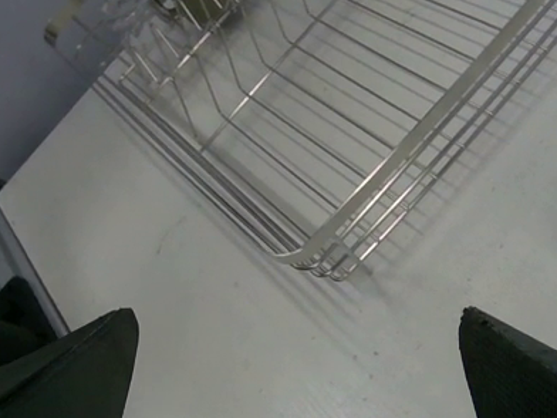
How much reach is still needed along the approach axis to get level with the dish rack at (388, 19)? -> Around 37.0cm forward.
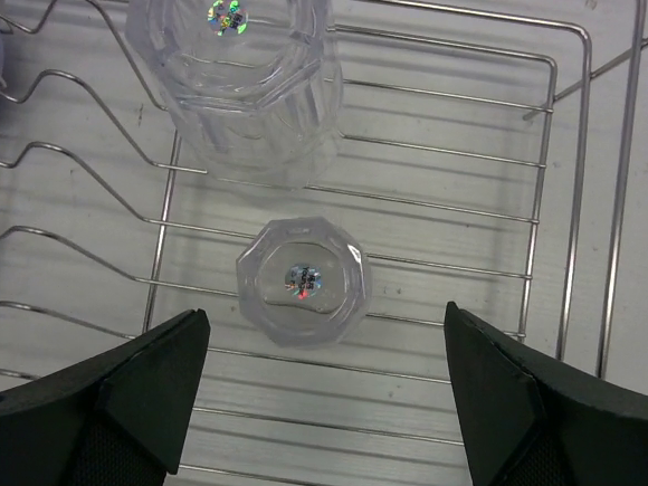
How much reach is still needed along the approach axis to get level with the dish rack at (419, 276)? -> Around 8.2cm forward.
